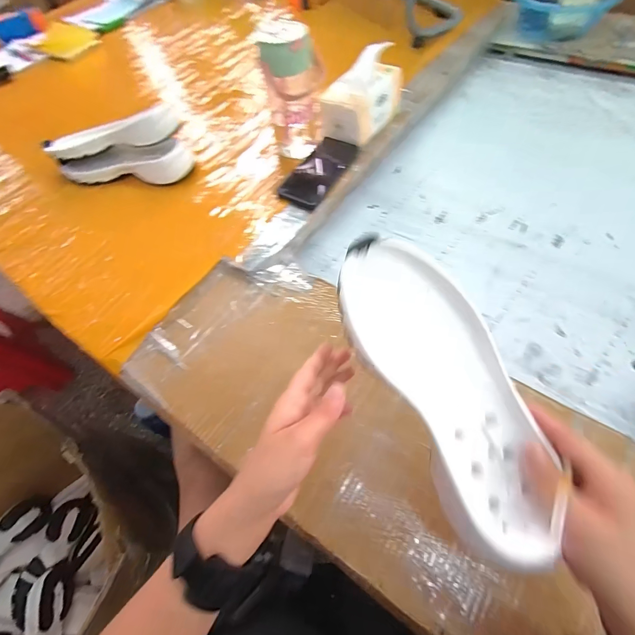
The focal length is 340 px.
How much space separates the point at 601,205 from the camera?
22.24 inches

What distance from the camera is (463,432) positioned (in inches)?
10.32

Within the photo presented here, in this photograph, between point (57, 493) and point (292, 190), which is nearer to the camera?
point (292, 190)

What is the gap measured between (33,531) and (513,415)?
1153 mm

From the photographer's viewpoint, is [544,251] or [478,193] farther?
[478,193]

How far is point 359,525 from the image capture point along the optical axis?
0.340m

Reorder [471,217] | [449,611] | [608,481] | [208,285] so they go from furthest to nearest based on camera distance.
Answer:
[471,217]
[208,285]
[449,611]
[608,481]

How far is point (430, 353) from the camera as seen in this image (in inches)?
10.65

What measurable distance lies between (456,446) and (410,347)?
0.267 feet

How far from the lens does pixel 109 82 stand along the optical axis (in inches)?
43.20

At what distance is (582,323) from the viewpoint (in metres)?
0.462

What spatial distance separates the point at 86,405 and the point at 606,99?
1670 millimetres

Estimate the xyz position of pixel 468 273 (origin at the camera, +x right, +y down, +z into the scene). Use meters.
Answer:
(0.236, -0.070, 0.533)

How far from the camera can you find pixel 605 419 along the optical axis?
39.4cm

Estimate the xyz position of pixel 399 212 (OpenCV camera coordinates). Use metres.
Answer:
(0.148, -0.189, 0.617)

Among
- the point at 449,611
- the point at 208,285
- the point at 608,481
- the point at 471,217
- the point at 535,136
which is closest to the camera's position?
the point at 608,481

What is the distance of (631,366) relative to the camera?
0.429 meters

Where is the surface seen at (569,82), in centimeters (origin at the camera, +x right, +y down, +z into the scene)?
(56.7, -52.8, 76.8)

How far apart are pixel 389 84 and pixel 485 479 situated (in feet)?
2.106

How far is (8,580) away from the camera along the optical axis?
0.823 metres

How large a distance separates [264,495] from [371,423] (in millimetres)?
182

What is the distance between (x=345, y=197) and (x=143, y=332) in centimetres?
40.0

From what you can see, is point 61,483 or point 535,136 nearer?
point 535,136
